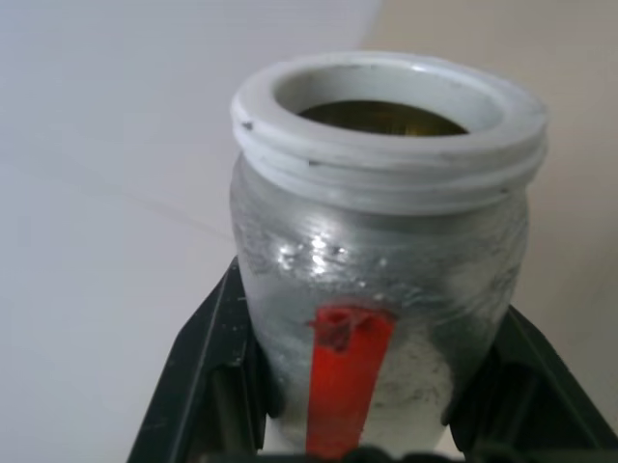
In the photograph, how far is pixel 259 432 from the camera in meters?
0.065

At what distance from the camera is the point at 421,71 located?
0.200 ft

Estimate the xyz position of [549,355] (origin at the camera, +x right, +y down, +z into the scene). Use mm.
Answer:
(40, 21, 63)

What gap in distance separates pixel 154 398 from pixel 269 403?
22 millimetres

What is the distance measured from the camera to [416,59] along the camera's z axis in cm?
6.1

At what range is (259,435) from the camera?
0.065 metres

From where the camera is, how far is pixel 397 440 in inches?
2.62

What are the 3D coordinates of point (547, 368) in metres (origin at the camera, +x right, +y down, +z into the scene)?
(0.038, 0.022, 0.060)

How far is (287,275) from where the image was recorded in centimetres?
5.4

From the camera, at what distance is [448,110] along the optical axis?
62 millimetres

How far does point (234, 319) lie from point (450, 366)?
0.116ft

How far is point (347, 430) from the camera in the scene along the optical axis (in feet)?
0.207

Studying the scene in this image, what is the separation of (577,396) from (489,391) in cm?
1.3

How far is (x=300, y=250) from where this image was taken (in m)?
0.054

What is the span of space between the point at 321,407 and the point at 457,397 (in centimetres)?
2.4

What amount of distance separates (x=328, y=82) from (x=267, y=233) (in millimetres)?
27

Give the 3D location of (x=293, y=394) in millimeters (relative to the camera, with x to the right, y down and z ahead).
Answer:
(-3, 26, 62)

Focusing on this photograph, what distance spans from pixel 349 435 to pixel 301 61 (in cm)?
6.3
